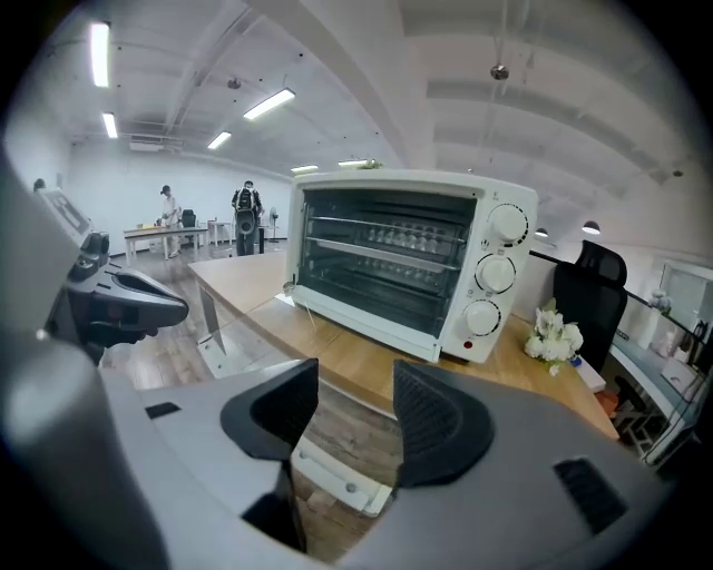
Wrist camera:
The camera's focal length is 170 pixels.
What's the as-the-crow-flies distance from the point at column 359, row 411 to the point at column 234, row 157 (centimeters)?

About 694.8 cm.

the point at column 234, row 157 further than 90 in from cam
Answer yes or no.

Yes

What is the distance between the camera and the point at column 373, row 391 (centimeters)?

Looks like 18.0 cm.

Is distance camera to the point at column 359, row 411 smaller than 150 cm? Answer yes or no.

Yes

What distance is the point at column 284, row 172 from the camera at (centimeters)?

529.9 cm or so.

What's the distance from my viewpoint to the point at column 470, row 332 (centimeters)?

About 20.5 cm.

